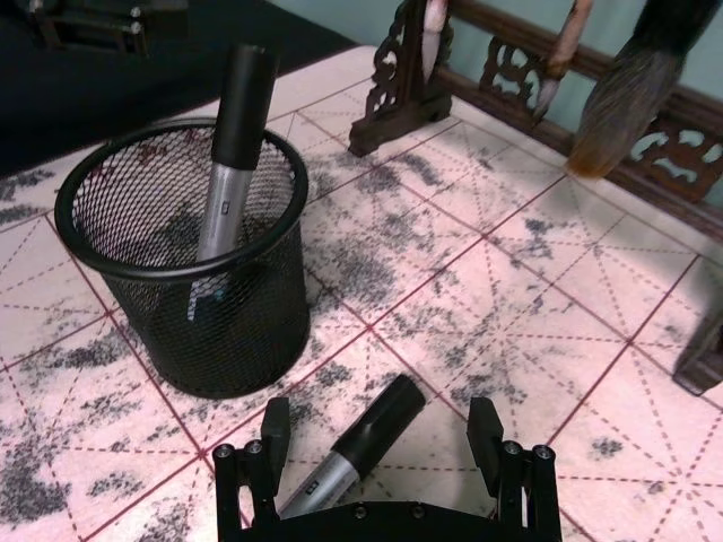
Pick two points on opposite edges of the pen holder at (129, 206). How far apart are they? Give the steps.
Real span ≈ 12.5 cm
Opposite edges: (133, 133), (297, 358)
Apparent span = sqrt((297 - 133)^2 + (358 - 133)^2) = 278 px
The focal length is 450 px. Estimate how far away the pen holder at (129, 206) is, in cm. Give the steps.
Depth = focal length * real span / apparent span = 450 * 12.5 / 278 = 20.2 cm
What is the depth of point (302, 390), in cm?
21.4
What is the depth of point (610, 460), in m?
0.198
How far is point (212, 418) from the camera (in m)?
0.202
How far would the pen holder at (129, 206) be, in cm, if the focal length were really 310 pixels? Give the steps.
Depth = focal length * real span / apparent span = 310 * 12.5 / 278 = 13.9 cm
